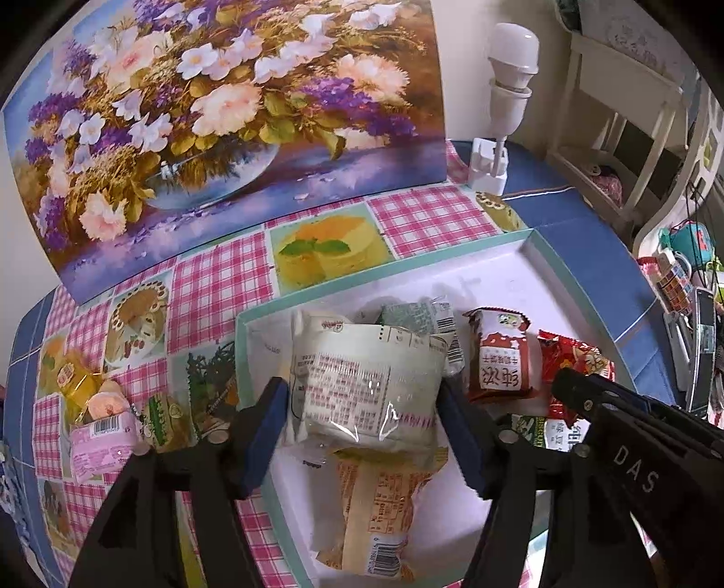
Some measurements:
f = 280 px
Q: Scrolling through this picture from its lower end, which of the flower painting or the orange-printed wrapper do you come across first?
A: the orange-printed wrapper
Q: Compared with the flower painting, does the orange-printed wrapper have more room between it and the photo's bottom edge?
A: no
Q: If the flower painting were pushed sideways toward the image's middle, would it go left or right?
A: right
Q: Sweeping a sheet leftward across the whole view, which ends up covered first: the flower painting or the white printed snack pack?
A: the white printed snack pack
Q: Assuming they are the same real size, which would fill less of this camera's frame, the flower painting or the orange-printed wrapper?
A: the flower painting
